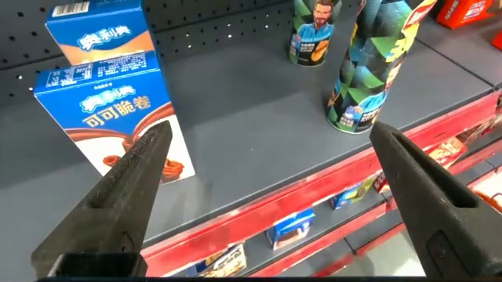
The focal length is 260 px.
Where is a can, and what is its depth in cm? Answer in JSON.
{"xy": [387, 22], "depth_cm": 22.1}
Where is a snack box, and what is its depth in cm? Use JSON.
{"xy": [288, 231], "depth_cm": 56.5}
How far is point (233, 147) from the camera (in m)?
0.325
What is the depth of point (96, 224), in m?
0.072
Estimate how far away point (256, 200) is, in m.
0.282
